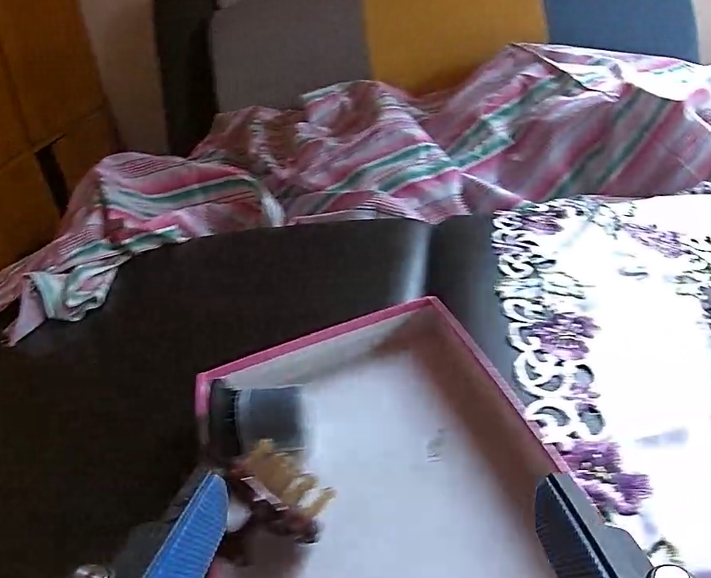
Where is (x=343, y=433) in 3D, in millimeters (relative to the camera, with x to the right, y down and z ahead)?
(-9, 96, 314)

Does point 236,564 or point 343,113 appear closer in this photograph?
point 236,564

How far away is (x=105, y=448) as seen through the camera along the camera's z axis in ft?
1.16

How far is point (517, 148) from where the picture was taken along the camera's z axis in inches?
28.48

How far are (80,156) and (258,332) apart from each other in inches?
45.40

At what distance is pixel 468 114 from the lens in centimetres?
76.7

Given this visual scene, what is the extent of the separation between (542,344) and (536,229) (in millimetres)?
184

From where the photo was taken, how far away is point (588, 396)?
0.30m

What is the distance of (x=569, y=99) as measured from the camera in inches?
27.01

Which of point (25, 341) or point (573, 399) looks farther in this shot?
point (25, 341)

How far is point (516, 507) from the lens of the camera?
0.795 feet

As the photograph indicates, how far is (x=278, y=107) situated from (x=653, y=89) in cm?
77.3

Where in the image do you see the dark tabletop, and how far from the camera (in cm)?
(50, 414), 40.3 cm

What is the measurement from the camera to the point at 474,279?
0.44 meters

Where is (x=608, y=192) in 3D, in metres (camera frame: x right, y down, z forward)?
(0.364, -0.149, 0.634)

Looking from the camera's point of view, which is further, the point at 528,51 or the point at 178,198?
the point at 528,51

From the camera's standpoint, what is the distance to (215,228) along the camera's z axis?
710 millimetres

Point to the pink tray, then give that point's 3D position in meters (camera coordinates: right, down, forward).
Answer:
(447, 335), at (0.067, 0.034, 0.351)
